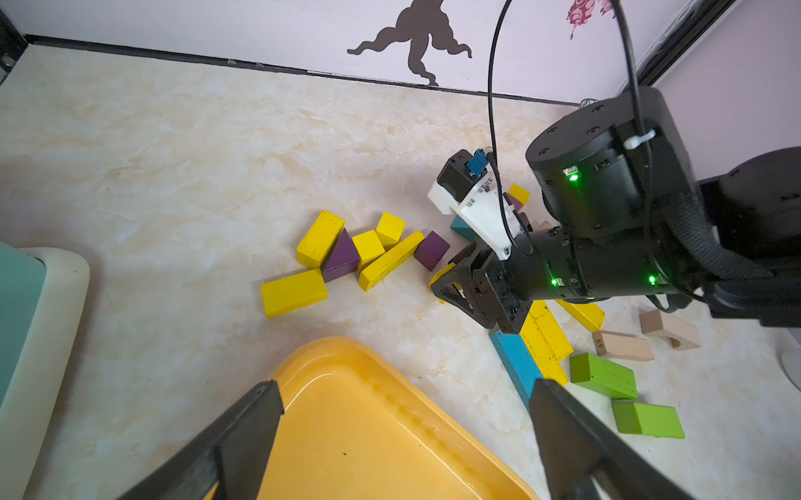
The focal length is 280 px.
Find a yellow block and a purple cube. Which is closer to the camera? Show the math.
Yellow block: pixel (318, 242), depth: about 30.3 cm
Purple cube: pixel (432, 248), depth: about 34.0 cm
Comparison: 30.3 < 34.0
Answer: yellow block
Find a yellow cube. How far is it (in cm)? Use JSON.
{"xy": [390, 224], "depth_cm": 33.9}
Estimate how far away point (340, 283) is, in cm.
31.8
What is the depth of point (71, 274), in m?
0.228
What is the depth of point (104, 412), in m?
0.217
